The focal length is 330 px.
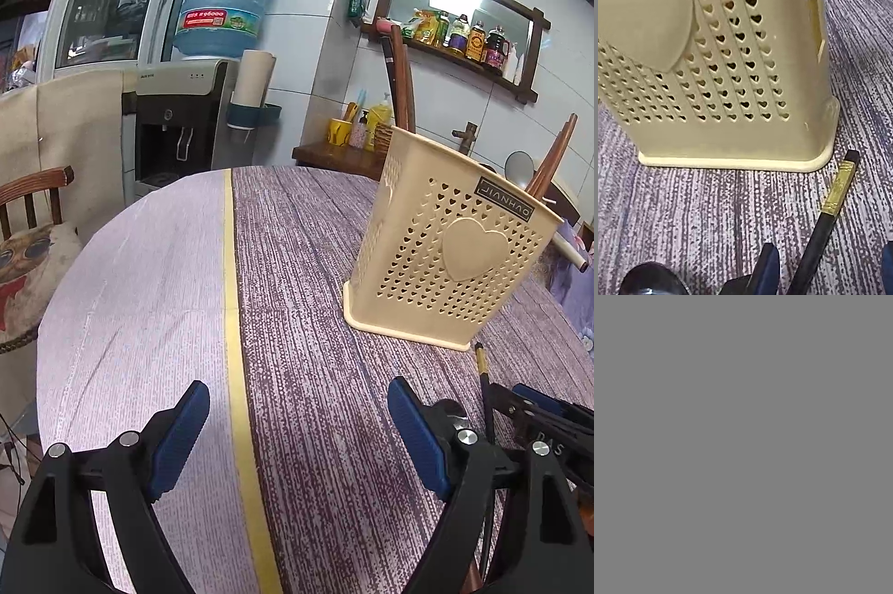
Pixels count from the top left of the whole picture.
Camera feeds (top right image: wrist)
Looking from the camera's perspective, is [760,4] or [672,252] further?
[672,252]

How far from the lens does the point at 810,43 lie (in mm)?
127

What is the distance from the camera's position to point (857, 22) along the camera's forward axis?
0.900 feet

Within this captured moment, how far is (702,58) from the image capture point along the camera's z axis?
0.446 feet

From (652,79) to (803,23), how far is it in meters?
0.08

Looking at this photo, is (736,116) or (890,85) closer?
(736,116)

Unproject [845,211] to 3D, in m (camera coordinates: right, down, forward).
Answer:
(0.046, 0.030, 0.146)

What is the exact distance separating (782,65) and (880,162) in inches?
2.99

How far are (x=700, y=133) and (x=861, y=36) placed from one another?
16.6 cm

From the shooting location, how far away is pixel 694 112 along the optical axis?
0.16m

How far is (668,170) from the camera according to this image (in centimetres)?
20.7

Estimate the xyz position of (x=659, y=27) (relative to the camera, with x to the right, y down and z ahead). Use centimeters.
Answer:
(-3.8, -4.9, 12.6)

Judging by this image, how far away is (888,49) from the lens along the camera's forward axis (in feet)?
0.76

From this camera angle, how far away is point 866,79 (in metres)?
0.21

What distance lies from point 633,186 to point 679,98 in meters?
0.08

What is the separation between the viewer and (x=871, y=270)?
0.398 ft

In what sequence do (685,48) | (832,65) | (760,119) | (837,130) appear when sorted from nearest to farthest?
(685,48) < (760,119) < (837,130) < (832,65)
